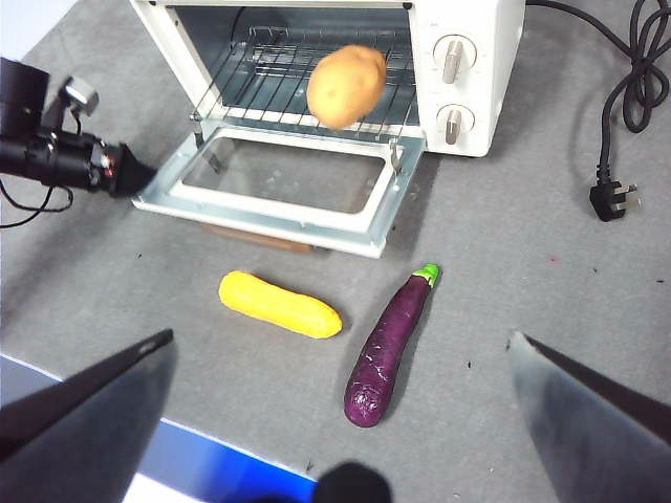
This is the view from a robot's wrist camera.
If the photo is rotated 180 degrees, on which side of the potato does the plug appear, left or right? left
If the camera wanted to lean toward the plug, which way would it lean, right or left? right
